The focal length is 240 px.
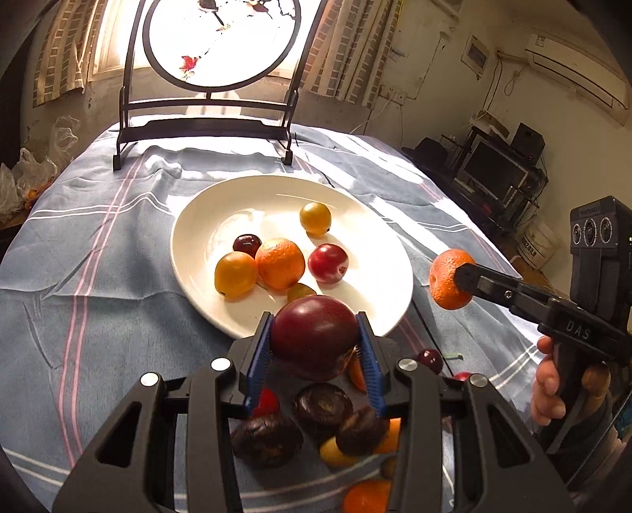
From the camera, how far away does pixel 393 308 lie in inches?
8.58

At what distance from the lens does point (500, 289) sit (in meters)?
0.114

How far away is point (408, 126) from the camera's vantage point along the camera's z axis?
1.273 metres

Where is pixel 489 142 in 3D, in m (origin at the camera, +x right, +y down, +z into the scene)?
(1.178, -0.784, 1.168)

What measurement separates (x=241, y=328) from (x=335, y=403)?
0.297ft

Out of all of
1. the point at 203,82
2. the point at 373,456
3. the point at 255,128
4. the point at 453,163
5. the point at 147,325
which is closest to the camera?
the point at 373,456

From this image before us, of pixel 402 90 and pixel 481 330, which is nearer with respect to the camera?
pixel 481 330

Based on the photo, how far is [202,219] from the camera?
24.5 centimetres

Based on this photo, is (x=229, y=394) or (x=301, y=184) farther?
(x=301, y=184)

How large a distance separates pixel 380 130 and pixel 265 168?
110.9 centimetres

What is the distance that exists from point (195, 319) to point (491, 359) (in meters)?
0.336

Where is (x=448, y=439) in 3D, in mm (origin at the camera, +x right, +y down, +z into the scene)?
(119, 158, 144)

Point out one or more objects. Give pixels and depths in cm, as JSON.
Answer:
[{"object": "yellow fruit", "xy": [236, 274], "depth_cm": 18.8}, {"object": "white plate", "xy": [198, 221], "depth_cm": 23.7}, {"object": "dark red plum", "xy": [314, 336], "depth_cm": 9.4}, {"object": "black stand", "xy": [205, 126], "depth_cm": 39.7}]

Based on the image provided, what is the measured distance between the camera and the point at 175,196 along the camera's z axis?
28.9cm

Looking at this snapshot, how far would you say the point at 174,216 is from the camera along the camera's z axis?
26.2 centimetres

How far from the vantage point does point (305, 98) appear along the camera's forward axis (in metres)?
0.979

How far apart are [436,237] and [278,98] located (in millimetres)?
999

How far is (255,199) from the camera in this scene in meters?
0.304
